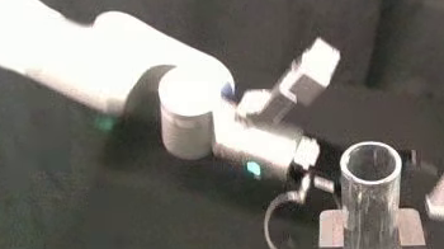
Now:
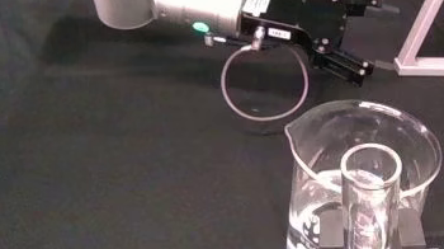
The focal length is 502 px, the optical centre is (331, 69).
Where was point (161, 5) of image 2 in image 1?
[222, 145]
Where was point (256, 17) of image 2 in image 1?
[305, 168]
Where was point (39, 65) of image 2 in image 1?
[98, 168]
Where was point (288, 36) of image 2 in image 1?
[332, 187]
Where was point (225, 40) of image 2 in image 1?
[273, 180]
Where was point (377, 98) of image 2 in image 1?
hidden
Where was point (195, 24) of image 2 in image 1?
[249, 164]
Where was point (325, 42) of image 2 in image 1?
hidden
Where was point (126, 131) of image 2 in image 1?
out of view
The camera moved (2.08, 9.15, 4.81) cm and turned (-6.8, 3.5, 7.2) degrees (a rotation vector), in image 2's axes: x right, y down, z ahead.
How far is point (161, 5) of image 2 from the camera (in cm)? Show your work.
Same point in image 1: (222, 145)
Lens distortion: small
Without the rotation = (222, 145) rotated by (6.8, -3.5, -7.2) degrees = (198, 101)
Shift in y = 101 - 5 = 96 px
Pixels from centre = 101 - 69 = 32 px
Depth = (focal length · move down - pixels from centre · move ahead) / shift = (502 · 9.15 - 32 · 4.81) / 96 = (4593.3 - 153.92) / 96 = 4439.38 / 96 = 46.2 cm
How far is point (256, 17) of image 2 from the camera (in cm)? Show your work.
Same point in image 1: (305, 168)
Lens distortion: small
Without the rotation = (305, 168) rotated by (6.8, -3.5, -7.2) degrees = (284, 112)
Shift in y = 112 - 17 = 95 px
Pixels from centre = 112 - 69 = 43 px
Depth = (focal length · move down - pixels from centre · move ahead) / shift = (502 · 9.15 - 43 · 4.81) / 95 = (4593.3 - 206.83) / 95 = 4386.47 / 95 = 46.2 cm
